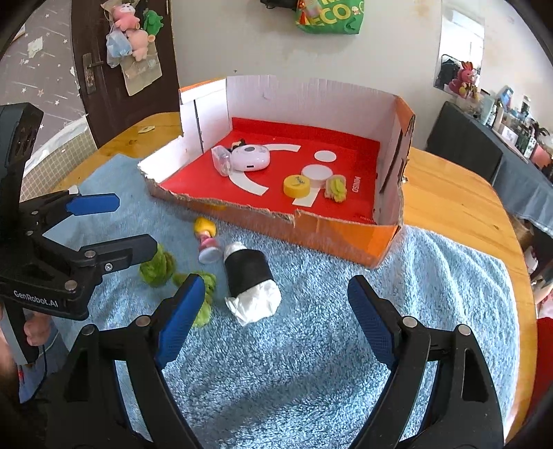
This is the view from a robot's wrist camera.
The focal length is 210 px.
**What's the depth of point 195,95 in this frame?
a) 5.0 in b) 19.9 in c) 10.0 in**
c

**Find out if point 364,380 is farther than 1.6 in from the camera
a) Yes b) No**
a

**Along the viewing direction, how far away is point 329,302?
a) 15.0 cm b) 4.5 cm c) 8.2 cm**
a

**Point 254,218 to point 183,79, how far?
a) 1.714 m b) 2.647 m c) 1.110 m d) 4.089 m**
a

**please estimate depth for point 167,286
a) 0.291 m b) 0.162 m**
b

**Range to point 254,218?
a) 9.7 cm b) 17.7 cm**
b

